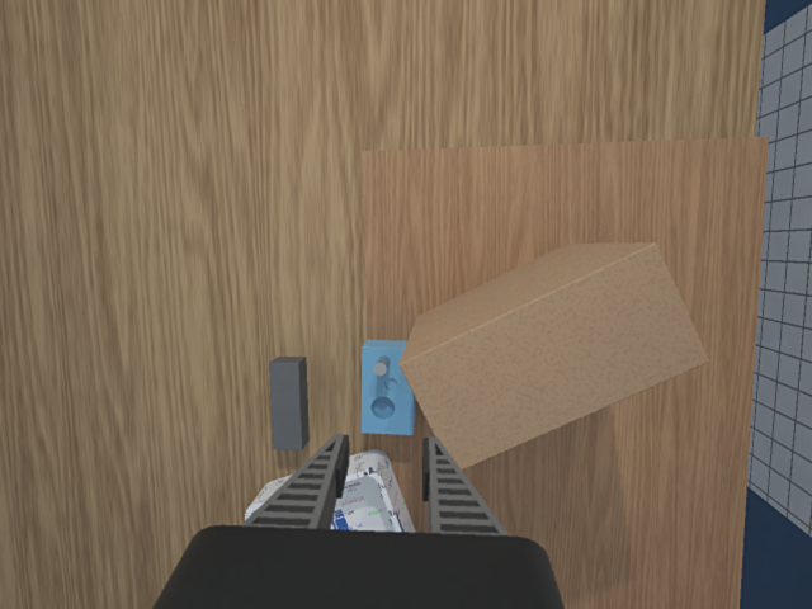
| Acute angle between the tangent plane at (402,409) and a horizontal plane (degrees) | 0 |
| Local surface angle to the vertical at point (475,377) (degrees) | 90 |
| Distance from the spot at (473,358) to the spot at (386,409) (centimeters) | 23.2 |
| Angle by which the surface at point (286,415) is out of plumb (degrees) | 90 |
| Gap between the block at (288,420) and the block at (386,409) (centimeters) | 6.7 |
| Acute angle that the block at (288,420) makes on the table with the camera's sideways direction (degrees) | 89 |
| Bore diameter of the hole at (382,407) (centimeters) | 2.4 |
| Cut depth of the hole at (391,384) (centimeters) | 0.4 |
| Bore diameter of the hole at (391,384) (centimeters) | 1.3 |
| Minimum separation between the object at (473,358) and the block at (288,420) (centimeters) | 13.3 |
